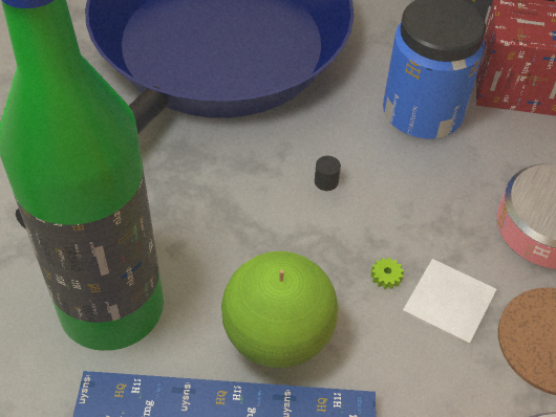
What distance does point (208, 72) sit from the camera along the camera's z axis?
0.763m

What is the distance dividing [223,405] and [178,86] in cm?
31.2

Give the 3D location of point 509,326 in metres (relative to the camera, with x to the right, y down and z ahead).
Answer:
(0.169, 0.086, 0.610)

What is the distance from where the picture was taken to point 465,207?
0.681 meters

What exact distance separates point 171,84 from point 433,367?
0.343 meters

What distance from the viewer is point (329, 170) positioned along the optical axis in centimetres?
67.4

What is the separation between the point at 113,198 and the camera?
18.63 inches

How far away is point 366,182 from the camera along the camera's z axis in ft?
2.279

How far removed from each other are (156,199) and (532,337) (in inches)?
12.15

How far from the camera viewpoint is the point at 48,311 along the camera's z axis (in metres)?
0.613

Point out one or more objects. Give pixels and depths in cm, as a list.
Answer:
- can (555, 216): 63.4 cm
- bottle (75, 169): 44.4 cm
- cap (327, 173): 67.2 cm
- gear (386, 278): 62.9 cm

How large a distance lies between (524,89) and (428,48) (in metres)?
0.130

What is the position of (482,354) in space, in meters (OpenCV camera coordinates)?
(0.147, 0.105, 0.600)

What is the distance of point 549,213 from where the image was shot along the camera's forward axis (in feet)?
2.086

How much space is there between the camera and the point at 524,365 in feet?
1.940
